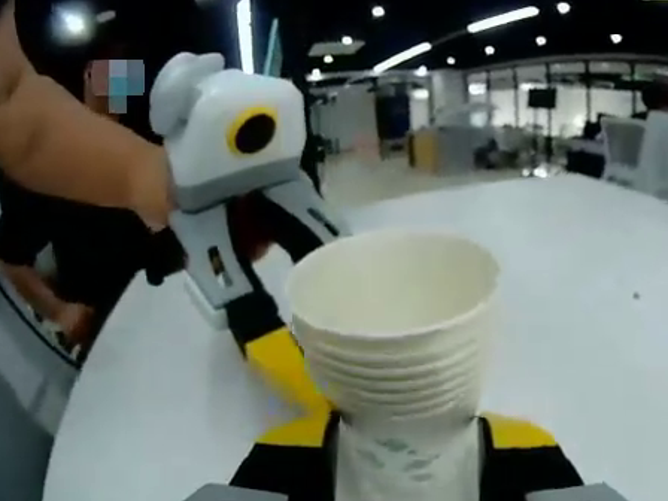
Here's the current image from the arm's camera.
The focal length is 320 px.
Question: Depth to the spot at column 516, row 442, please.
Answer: 2.8 inches.

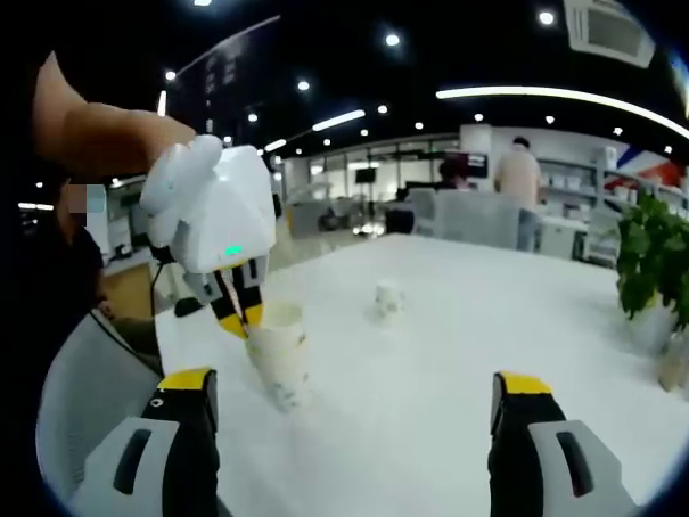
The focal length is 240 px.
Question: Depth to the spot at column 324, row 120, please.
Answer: 181.0 inches.

